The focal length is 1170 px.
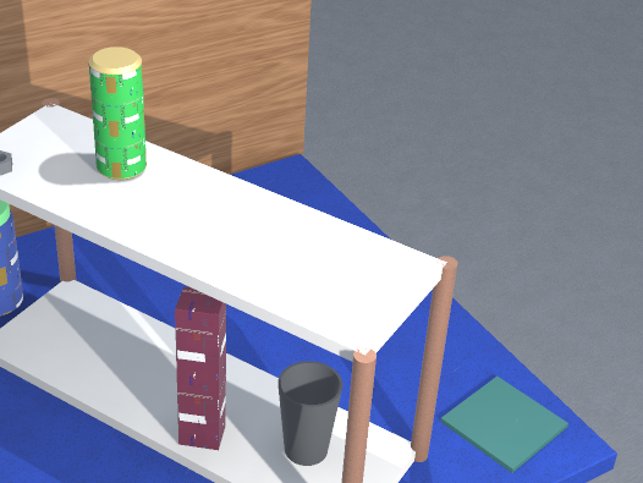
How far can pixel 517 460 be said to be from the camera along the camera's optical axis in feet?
4.30

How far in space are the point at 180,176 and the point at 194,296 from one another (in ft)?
0.46

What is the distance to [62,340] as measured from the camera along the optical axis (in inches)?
55.64

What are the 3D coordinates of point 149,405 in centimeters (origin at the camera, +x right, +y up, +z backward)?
(-19.6, -18.7, -133.6)

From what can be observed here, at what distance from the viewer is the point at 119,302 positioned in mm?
1474

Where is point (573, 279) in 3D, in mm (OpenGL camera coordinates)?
(607, -91, -2839)

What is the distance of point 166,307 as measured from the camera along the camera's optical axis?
4.901 ft

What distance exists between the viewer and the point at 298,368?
49.61 inches

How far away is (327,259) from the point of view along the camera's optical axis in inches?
45.05

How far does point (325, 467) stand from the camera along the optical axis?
127.6 centimetres

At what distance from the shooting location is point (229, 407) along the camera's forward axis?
1340 millimetres

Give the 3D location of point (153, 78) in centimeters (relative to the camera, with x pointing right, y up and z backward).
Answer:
(-22.8, 22.1, -158.4)

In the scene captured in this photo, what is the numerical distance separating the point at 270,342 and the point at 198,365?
0.812 feet

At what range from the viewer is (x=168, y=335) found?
143.0 cm
